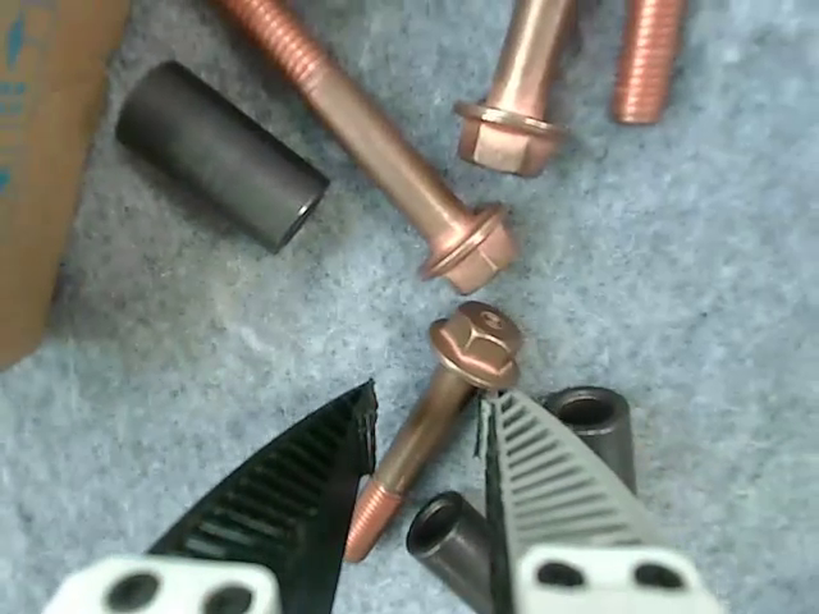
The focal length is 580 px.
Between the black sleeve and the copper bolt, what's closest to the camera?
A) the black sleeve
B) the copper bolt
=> A)
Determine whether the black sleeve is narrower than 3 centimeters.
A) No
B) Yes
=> B)
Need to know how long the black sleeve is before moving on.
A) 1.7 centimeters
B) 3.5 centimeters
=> B)
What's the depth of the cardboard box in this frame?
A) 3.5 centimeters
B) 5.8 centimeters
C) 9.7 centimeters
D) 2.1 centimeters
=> C)
